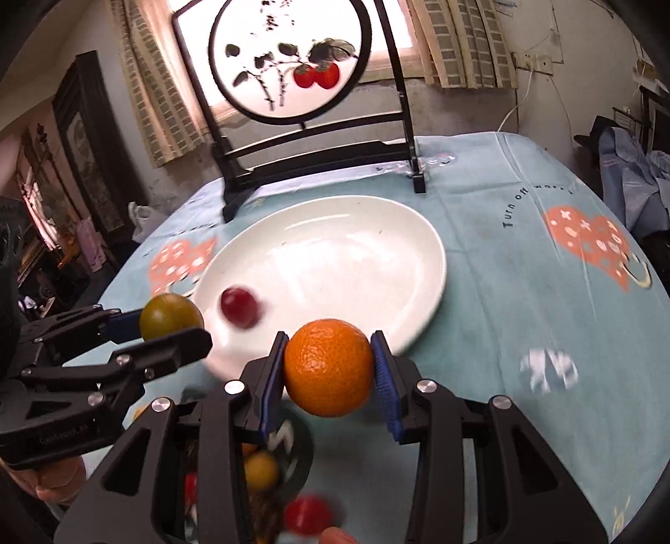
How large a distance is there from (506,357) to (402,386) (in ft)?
0.398

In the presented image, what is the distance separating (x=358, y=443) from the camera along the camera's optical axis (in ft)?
0.463

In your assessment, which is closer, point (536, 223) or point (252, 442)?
point (252, 442)

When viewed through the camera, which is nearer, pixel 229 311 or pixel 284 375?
pixel 284 375

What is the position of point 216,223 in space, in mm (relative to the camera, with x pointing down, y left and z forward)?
(-95, 217, 444)

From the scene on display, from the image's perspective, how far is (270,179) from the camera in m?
0.450

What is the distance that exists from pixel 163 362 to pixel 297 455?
11.2cm

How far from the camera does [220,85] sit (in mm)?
349

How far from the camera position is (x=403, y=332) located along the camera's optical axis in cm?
17.1

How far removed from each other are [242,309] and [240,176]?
0.343 m

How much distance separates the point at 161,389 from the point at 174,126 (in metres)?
1.161

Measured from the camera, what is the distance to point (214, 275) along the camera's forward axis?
0.278 m

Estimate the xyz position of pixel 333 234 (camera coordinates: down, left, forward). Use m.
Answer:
(-0.046, -0.002, 0.306)

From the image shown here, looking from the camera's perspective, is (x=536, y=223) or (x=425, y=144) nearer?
(x=536, y=223)

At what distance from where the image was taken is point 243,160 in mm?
1065

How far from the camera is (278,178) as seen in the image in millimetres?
447

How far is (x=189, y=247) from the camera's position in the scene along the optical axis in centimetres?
39.2

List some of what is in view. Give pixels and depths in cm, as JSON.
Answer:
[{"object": "black framed round painting", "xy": [289, 63], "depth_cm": 29.6}, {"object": "light blue tablecloth", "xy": [523, 293], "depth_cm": 17.1}]
